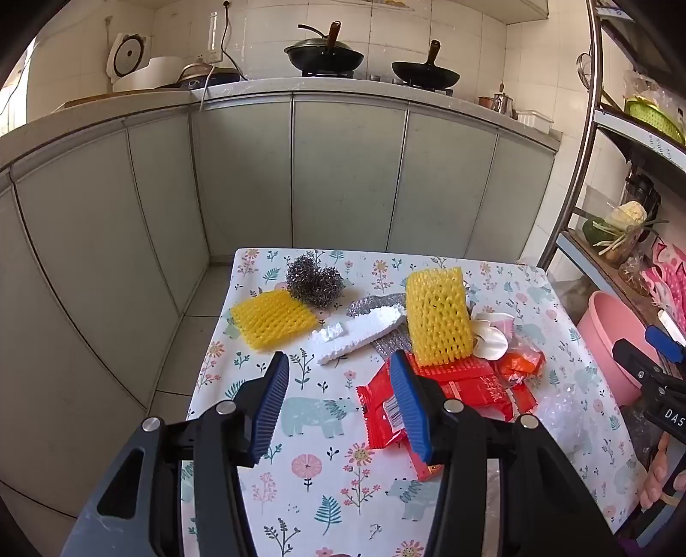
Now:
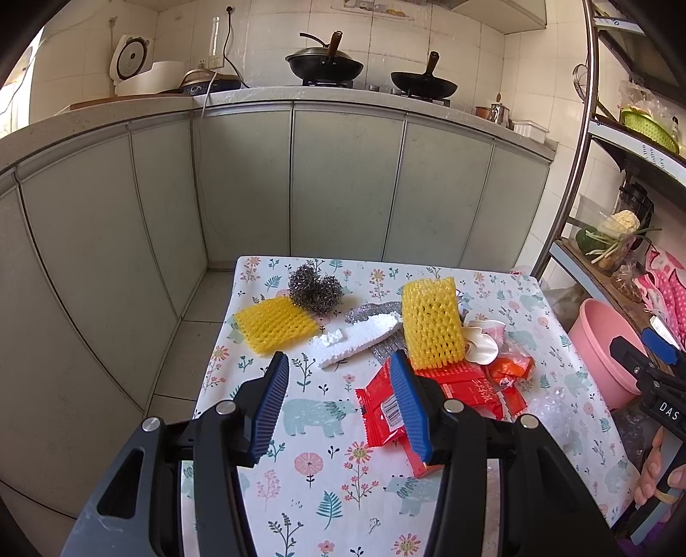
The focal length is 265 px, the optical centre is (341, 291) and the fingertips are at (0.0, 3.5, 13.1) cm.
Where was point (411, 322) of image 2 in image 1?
[416, 315]
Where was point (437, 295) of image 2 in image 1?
[443, 286]
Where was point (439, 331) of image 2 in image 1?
[446, 325]
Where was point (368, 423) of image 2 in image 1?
[369, 423]
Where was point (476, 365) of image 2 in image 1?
[485, 361]
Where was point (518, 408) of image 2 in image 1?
[527, 406]
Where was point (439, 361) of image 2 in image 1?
[446, 357]
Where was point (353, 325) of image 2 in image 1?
[354, 319]
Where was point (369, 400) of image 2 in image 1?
[371, 399]
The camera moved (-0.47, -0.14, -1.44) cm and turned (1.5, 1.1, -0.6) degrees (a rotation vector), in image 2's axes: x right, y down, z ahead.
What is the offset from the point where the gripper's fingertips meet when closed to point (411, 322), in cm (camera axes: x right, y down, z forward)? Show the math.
In image 1: (416, 315)
Lens distortion: small
Without the rotation = (416, 315) rotated by (-1.5, -1.1, 0.6) degrees = (410, 323)
Parallax in x = 410 - 411 = -1 px, too small to triangulate
Depth ≈ 21.8 cm
Right of the camera ≈ 6.0 cm
Down from the camera ≈ 2.7 cm
Offset = (right, down, depth) - fingertips = (6.0, 2.7, 21.8) - (0.0, 3.5, 13.1) = (6.0, -0.8, 8.7) cm
Between the fingers? no
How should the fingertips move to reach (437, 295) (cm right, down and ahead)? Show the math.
In image 1: (443, 286)
Lens distortion: small
Without the rotation = (443, 286) rotated by (-1.5, -1.1, 0.6) degrees = (437, 294)
Parallax in y = 294 - 295 = -1 px, too small to triangulate
Depth ≈ 21.3 cm
Right of the camera ≈ 8.1 cm
Down from the camera ≈ 0.4 cm
Offset = (right, down, depth) - fingertips = (8.1, 0.4, 21.3) - (0.0, 3.5, 13.1) = (8.1, -3.1, 8.2) cm
Between the fingers? no
